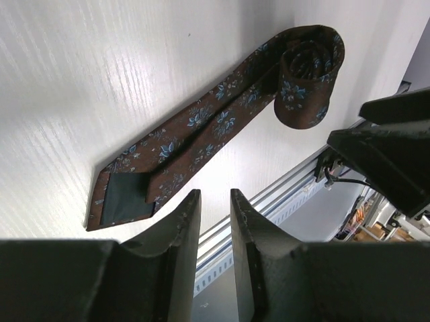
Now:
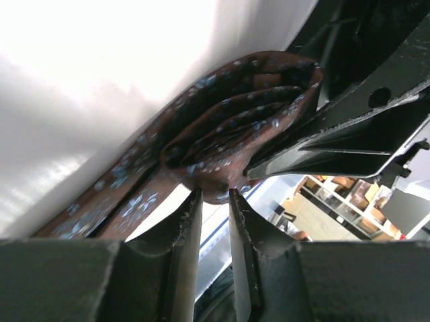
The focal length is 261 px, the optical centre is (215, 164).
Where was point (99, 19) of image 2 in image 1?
out of view
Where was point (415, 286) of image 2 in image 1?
on the gripper
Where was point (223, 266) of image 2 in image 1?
hidden
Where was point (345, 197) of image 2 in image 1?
hidden
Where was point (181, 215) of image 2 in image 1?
on the gripper
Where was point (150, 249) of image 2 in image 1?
on the gripper
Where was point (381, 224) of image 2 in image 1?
out of view
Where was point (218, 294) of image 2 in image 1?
out of view
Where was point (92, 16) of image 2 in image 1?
out of view
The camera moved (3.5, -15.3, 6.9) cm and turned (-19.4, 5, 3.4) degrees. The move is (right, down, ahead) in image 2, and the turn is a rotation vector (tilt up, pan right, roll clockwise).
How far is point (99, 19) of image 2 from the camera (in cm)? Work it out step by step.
Same point in image 1: out of view, so can't triangulate
Depth ≈ 7.6 cm
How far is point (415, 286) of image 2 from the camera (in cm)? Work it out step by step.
Same point in image 1: it moves with the camera, so can't triangulate
Depth ≈ 2.9 cm
